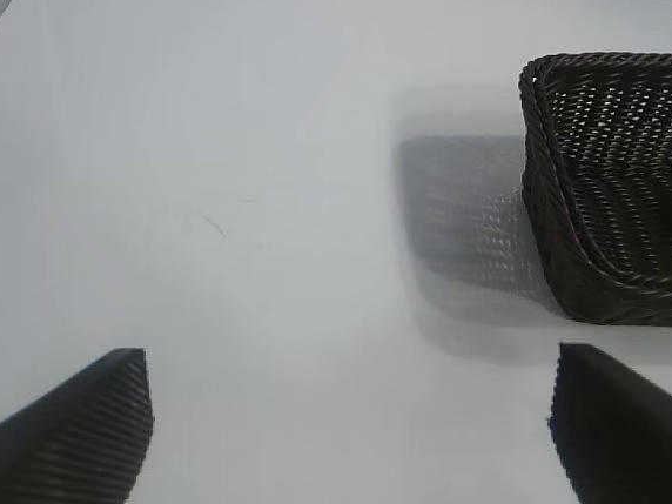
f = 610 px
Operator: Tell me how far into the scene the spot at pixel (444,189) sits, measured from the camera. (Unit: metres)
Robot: 0.474 m
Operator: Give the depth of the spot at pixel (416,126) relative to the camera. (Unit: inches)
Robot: 20.3 in
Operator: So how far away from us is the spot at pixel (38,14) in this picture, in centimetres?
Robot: 58.0 cm
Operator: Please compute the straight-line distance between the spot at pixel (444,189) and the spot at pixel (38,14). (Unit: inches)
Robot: 16.4 in
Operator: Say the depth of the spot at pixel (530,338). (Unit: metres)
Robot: 0.399 m
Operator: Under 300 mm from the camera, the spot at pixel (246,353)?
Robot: No
